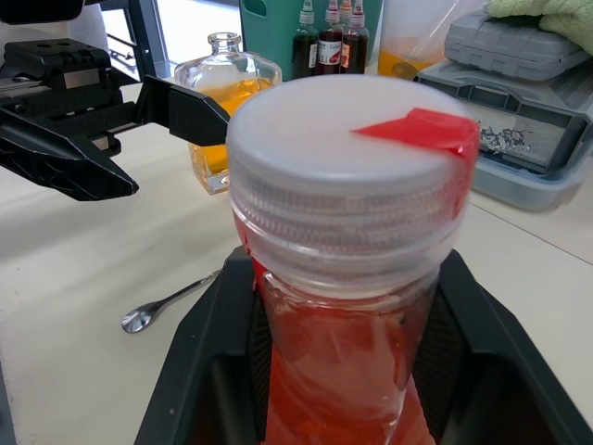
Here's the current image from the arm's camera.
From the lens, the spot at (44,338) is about 9 in away.
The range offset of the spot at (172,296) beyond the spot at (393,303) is 8 in.
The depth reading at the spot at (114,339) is 9 in.
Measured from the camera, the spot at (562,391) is 2 in away.
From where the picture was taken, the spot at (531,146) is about 14 in away.
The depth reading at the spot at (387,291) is 2 in.
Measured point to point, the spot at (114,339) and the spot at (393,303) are 9 in apart.
